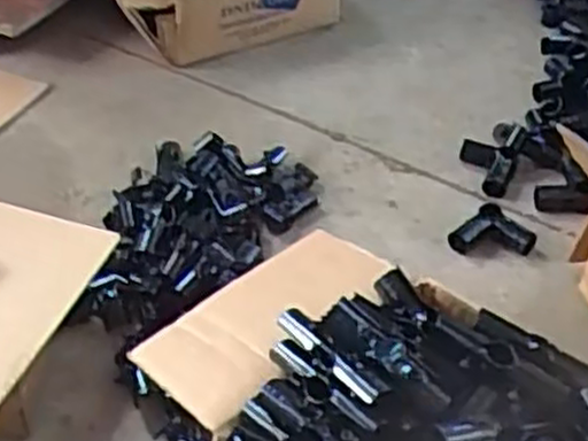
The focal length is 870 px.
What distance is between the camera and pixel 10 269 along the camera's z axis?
38.20 inches

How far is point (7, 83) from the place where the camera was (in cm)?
146.0

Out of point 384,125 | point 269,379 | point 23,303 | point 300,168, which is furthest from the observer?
point 384,125

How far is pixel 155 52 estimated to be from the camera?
4.759ft

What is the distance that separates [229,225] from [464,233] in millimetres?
301

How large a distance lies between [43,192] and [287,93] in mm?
398

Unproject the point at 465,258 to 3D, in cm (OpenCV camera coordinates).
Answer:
(21.9, 4.9, 111.5)

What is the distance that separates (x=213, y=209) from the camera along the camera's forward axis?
112.3 centimetres

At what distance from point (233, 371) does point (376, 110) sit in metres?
0.706

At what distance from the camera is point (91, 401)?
945 mm

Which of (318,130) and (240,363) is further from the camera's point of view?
(318,130)

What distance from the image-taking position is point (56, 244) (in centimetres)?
99.2

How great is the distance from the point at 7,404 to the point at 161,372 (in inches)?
7.16

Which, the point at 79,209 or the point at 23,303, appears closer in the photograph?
the point at 23,303

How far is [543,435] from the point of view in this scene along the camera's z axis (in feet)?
2.387

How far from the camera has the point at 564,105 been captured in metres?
1.273

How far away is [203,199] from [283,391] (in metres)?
0.441

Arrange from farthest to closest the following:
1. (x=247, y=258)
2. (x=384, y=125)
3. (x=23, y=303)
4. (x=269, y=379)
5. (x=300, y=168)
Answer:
(x=384, y=125), (x=300, y=168), (x=247, y=258), (x=23, y=303), (x=269, y=379)

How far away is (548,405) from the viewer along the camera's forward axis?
2.457 feet

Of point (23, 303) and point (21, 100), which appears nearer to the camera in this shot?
point (23, 303)

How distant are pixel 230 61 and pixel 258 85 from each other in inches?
3.07

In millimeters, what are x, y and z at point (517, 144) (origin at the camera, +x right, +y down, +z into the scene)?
(318, -109, 1243)

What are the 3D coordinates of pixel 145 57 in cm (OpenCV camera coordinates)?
(-25.5, -27.8, 148.6)
